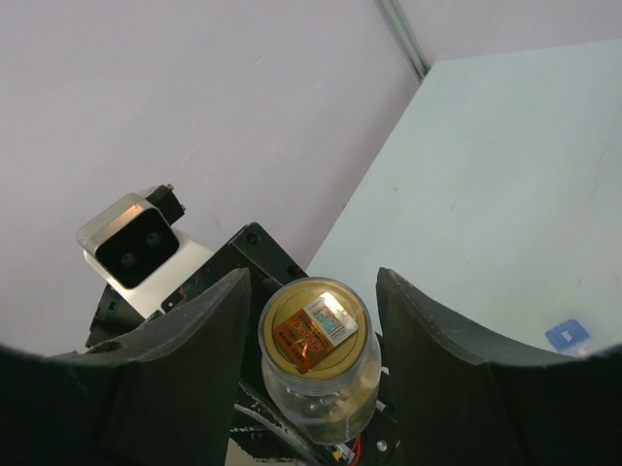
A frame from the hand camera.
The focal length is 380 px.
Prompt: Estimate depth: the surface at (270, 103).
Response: 29 in

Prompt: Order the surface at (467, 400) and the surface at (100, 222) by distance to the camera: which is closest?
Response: The surface at (467, 400)

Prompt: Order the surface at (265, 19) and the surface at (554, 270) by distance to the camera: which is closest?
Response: The surface at (554, 270)

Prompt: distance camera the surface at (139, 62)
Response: 23 in

